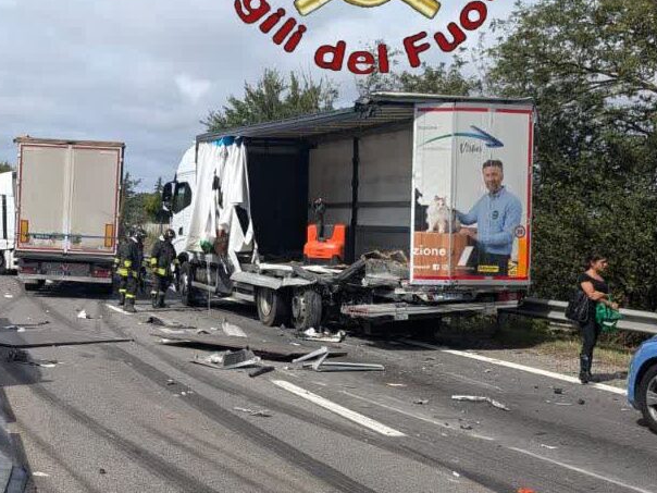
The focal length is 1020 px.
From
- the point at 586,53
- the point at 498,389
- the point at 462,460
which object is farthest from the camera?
the point at 586,53

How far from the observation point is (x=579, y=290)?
11848 mm

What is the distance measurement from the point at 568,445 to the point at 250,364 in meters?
5.02

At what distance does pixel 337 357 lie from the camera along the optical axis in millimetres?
13345

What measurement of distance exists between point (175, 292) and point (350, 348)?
10979mm

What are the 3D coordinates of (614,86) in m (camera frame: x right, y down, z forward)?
(5.77, -3.23, 20.64)

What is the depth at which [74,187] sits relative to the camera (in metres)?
22.5

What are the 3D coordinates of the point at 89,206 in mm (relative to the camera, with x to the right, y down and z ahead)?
(-5317, -896, 22551)

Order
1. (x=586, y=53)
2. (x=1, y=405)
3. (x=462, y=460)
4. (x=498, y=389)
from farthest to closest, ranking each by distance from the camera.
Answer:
(x=586, y=53) → (x=498, y=389) → (x=1, y=405) → (x=462, y=460)

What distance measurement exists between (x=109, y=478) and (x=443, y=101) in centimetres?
847

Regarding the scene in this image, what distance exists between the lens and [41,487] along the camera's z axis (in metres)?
6.58

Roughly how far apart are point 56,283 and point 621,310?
17.3m

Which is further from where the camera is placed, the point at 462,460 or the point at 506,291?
the point at 506,291

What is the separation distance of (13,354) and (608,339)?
32.1 ft

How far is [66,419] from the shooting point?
28.9ft

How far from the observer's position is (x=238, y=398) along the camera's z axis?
1006 cm

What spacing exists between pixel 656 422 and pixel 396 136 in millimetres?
9166

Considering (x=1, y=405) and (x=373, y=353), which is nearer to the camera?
(x=1, y=405)

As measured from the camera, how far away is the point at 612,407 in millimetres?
10087

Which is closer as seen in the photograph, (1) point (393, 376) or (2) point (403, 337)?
(1) point (393, 376)

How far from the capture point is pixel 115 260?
917 inches

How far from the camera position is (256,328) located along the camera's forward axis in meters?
17.3

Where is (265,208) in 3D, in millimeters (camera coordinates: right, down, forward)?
(-1256, -764, 20375)
